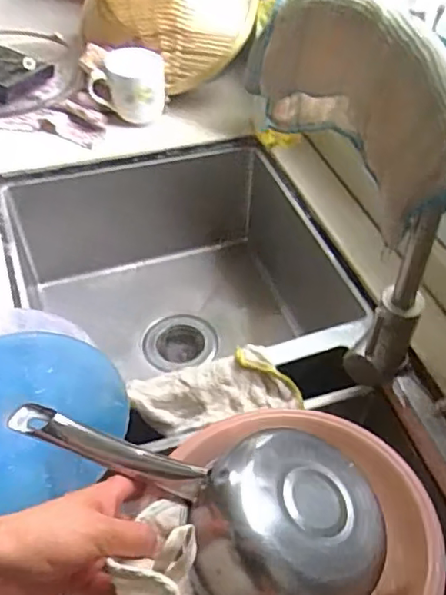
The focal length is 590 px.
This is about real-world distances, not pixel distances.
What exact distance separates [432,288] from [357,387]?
0.490 feet

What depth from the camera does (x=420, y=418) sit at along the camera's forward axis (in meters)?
0.584

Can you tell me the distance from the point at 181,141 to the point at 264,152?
0.121 metres

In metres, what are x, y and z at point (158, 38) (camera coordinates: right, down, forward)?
(-0.089, -0.371, 0.863)

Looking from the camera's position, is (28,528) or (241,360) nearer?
(28,528)

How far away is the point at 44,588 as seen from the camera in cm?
37.7

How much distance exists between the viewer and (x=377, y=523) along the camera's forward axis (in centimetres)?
42.1

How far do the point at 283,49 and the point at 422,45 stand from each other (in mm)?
111

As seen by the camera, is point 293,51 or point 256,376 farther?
point 256,376

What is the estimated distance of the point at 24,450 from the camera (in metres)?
0.541

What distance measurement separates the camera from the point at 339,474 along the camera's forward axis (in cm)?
45.0

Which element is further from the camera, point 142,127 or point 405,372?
point 142,127

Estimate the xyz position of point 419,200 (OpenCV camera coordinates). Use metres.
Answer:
(0.161, -0.079, 0.463)

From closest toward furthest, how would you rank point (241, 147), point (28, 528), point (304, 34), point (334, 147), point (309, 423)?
point (28, 528)
point (304, 34)
point (309, 423)
point (334, 147)
point (241, 147)

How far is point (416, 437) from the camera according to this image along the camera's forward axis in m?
0.572

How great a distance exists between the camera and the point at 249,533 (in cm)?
40.7

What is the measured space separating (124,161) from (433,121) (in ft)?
1.700

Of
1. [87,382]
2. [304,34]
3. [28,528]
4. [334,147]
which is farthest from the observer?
[334,147]

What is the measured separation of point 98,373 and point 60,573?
0.230 m

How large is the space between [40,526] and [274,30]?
1.265 feet

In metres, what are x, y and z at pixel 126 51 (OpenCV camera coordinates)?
(-0.130, -0.342, 0.840)

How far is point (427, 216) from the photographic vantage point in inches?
18.95

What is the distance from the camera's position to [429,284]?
644 mm
